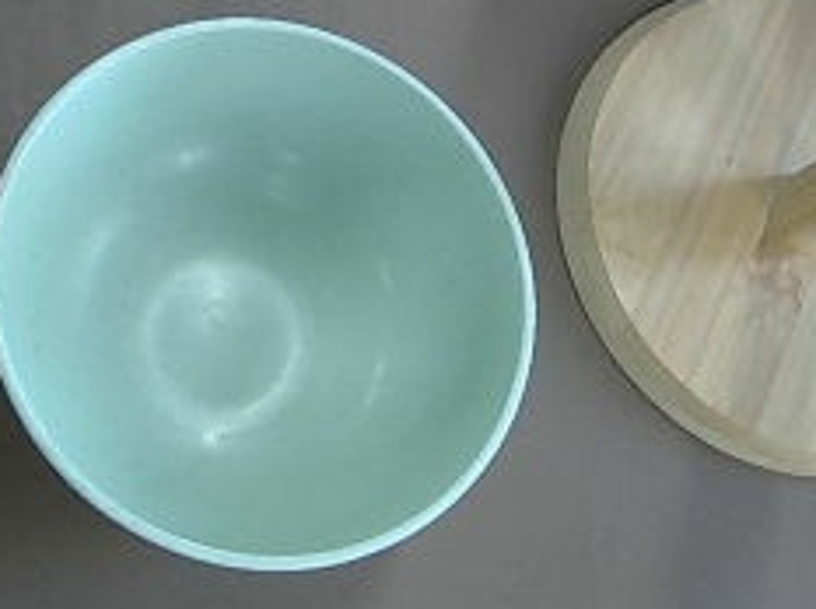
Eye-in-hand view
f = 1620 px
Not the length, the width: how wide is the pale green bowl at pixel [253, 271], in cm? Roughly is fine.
Just about 13 cm.

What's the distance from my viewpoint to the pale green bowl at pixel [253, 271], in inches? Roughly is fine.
It's roughly 17 in from the lens.

